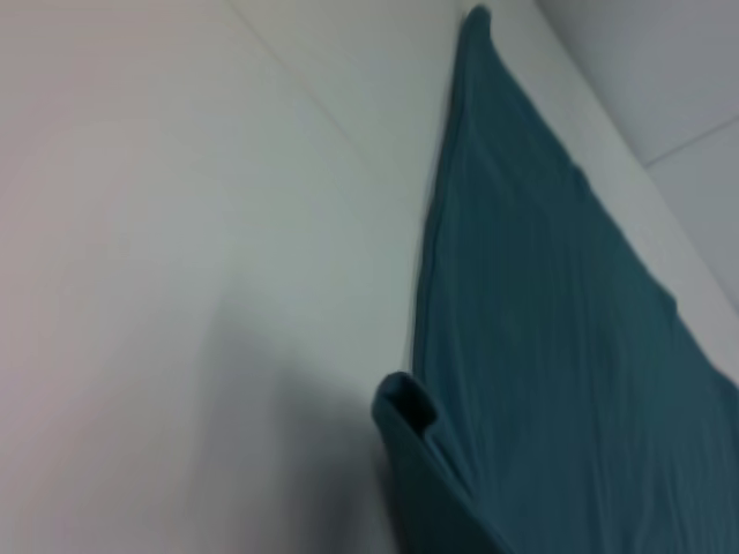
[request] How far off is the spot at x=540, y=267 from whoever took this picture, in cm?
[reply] Maybe 48.9 cm.
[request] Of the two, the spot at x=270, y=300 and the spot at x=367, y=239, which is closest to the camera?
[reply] Going with the spot at x=270, y=300.
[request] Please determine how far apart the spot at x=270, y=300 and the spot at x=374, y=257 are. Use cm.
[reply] Just about 8.2 cm.
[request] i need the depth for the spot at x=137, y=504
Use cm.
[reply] Its depth is about 17.6 cm.
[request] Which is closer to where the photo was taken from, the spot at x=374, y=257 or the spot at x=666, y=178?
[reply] The spot at x=374, y=257.
